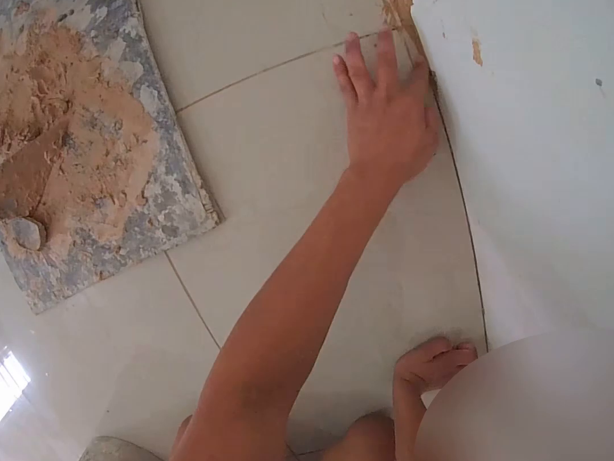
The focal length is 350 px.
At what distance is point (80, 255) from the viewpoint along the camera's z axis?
0.445 metres

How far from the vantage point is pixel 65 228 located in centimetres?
43.2

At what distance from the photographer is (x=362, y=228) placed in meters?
0.318

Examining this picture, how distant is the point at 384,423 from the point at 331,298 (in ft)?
0.954

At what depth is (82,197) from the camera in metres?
0.416

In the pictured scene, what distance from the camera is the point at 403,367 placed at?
46.5cm

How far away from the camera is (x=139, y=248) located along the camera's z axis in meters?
0.438

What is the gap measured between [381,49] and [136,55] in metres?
0.288

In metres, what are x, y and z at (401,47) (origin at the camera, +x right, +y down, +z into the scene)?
(0.101, -0.207, 0.347)

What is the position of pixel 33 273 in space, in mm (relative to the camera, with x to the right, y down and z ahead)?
(-468, 58, 458)

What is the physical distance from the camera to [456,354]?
45.3 centimetres

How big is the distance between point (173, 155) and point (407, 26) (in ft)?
1.033

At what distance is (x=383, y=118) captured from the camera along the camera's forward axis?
0.327 m

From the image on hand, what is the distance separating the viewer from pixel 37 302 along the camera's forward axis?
47.4 centimetres

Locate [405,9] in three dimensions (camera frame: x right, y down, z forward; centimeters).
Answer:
(10.9, -26.6, 34.7)
